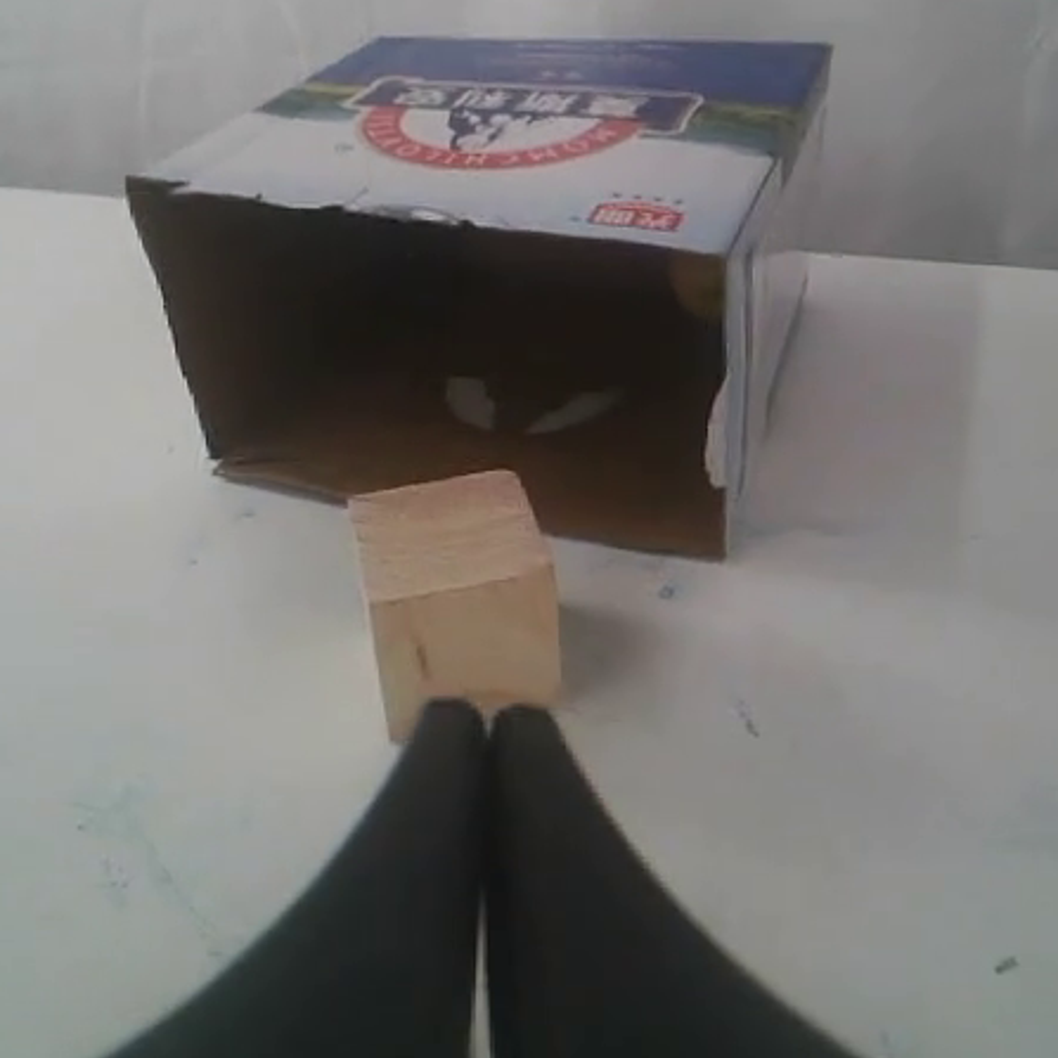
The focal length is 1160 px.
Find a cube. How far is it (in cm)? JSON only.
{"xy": [455, 562], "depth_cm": 37.0}
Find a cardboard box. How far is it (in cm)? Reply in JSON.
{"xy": [467, 254], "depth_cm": 41.4}
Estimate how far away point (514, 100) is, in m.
0.510
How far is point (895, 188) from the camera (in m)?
0.694
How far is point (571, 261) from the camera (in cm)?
39.9
